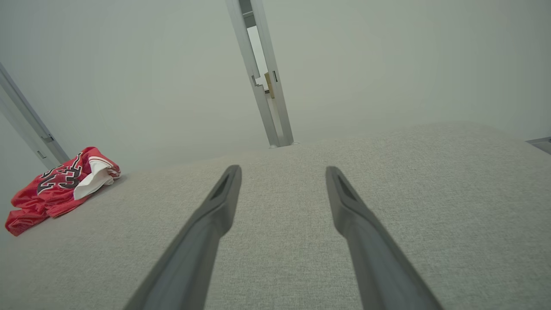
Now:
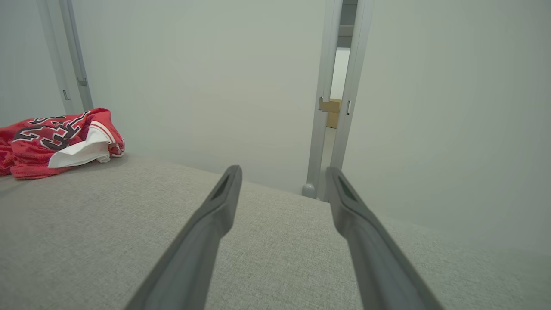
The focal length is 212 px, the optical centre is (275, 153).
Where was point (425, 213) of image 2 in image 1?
[358, 132]
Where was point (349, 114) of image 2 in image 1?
[278, 81]
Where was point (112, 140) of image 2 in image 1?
[111, 165]
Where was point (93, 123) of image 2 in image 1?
[90, 158]
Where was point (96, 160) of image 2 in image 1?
[105, 184]
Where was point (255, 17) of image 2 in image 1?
[177, 31]
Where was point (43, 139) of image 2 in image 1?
[59, 184]
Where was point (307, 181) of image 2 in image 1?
[270, 144]
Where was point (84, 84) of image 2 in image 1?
[50, 140]
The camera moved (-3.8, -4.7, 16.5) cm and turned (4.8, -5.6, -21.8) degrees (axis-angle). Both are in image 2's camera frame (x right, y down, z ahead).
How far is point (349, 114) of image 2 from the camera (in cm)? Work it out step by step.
Match in image 1: (278, 81)
Lens distortion: small
Without the rotation = (278, 81) rotated by (-4.8, 5.6, 21.8) degrees = (321, 109)
Parallax in x = 321 − 349 = -28 px
Pixels from centre = 321 − 275 = 46 px
Depth = (focal length × move right − pixels from centre × move ahead) ÷ parallax = (212 × (-3.8) − 46 × 16.5) ÷ (-28) = (-805.6 − 759) ÷ (-28) = -1564.6 ÷ (-28) = 55.9 cm
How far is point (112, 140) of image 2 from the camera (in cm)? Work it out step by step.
Match in image 1: (111, 165)
Lens distortion: small
Without the rotation = (111, 165) rotated by (-4.8, 5.6, 21.8) degrees = (145, 127)
Parallax in x = 145 − 112 = 33 px
Pixels from centre = 145 − 275 = -130 px
Depth = (focal length × move right − pixels from centre × move ahead) ÷ parallax = (212 × (-3.8) − (-130) × 16.5) ÷ 33 = (-805.6 − (-2145)) ÷ 33 = 1339.4 ÷ 33 = 40.6 cm
